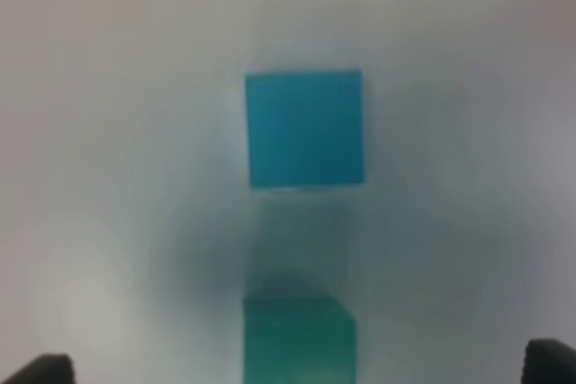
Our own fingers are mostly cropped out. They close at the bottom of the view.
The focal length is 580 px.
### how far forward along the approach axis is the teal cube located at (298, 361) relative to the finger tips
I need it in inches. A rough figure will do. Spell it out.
two inches

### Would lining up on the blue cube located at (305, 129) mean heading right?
yep

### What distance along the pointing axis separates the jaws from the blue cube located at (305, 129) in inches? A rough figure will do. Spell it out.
three inches

